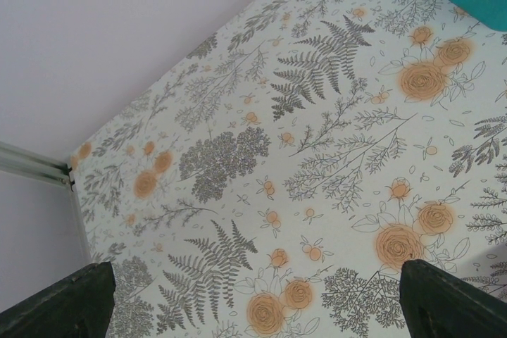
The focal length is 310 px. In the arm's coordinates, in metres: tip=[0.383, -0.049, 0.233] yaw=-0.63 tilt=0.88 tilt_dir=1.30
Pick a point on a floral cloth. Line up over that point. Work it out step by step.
Floral cloth: pixel (324, 156)
Where the gripper would land: (350, 282)
Error right in the picture ≈ -0.012 m
Error up in the picture ≈ 0.129 m
Picture right, in the arm's axes = (cos(yaw), sin(yaw)) = (cos(-0.63), sin(-0.63)) = (0.808, -0.589)
Picture up, in the arm's axes = (-sin(yaw), cos(yaw)) = (0.589, 0.808)
Move = error right × picture right + error up × picture up = -0.012 × (0.808, -0.589) + 0.129 × (0.589, 0.808) = (0.066, 0.111) m
New position = tip + move = (0.383, -0.049) + (0.066, 0.111) = (0.449, 0.062) m
Distance to move = √(0.066² + 0.111²) = 0.129 m
Lined up already (within 0.02 m)? 0.129 ≥ 0.02, so no
